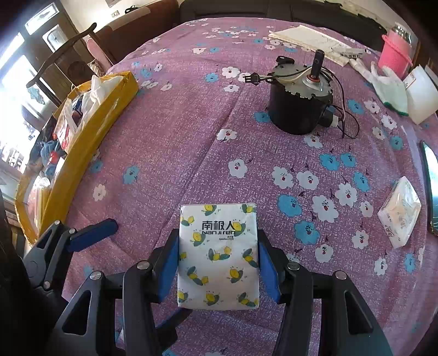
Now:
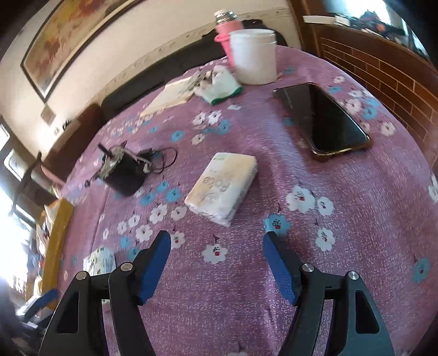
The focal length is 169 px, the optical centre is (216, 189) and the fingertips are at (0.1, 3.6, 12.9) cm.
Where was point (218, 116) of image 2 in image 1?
[393, 125]
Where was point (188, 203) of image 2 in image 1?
[390, 214]
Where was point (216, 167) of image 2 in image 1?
[408, 196]
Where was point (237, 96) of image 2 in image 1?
[401, 117]
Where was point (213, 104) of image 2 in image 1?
[385, 104]
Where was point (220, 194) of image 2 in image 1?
[408, 225]
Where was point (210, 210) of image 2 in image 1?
[400, 233]
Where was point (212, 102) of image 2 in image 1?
[385, 103]
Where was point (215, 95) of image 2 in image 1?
[387, 97]
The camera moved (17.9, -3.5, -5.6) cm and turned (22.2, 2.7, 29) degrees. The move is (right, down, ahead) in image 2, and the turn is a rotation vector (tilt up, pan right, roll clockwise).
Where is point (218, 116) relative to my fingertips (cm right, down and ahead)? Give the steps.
Match in image 1: (393, 125)
Lens distortion: too large to triangulate
Estimated depth ~ 23.5 cm
Right of the camera ~ 0.2 cm
Down from the camera ~ -10.9 cm
Offset = (right, down, depth) - fingertips = (0.2, -10.9, 23.5) - (0.1, 3.6, 12.9) = (0.1, -14.5, 10.6) cm
Would closing now pinch that exact spot? no
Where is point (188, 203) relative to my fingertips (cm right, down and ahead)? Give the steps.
Match in image 1: (390, 214)
Lens distortion: too large to triangulate
Estimated depth ~ 15.2 cm
Right of the camera = (x - centre x) * depth / focal length = (188 - 216) * 15.2 / 169 = -2.5 cm
Down from the camera = (y - centre y) * depth / focal length = (203 - 189) * 15.2 / 169 = 1.3 cm
Offset = (right, down, depth) - fingertips = (-2.5, 1.3, 15.2) - (0.1, 3.6, 12.9) = (-2.6, -2.3, 2.3) cm
Would closing now pinch that exact spot? no
